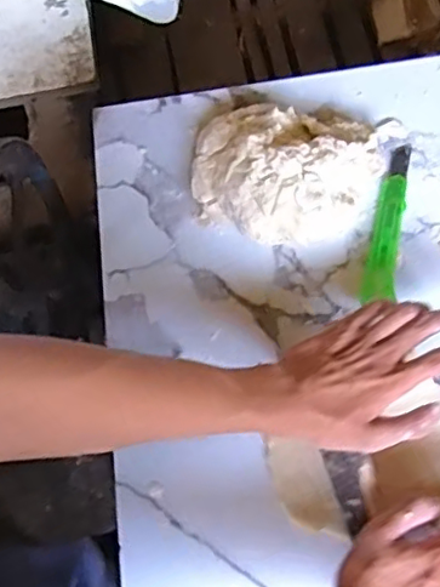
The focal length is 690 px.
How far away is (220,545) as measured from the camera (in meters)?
0.59

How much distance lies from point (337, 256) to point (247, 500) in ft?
0.73

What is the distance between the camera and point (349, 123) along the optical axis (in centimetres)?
63.8

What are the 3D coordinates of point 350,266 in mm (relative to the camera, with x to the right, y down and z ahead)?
(121, -26, 629)

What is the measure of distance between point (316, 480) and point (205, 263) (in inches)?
8.40

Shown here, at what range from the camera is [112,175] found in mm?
679

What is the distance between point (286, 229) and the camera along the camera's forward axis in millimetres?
605

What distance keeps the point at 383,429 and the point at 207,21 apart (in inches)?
33.43

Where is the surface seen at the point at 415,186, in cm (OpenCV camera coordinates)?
(18.7, -10.3, 63.7)

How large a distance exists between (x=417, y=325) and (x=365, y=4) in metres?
0.76

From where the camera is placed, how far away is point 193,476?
1.994 ft

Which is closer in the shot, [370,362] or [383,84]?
[370,362]

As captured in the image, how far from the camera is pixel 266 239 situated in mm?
632

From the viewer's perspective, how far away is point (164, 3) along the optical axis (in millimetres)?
929

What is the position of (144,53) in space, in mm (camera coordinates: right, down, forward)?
(-129, -416, 1171)

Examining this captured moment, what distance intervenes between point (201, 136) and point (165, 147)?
4.2 centimetres

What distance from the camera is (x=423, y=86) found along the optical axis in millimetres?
656

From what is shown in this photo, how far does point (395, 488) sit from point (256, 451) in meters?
0.12

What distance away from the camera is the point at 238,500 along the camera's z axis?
597 millimetres
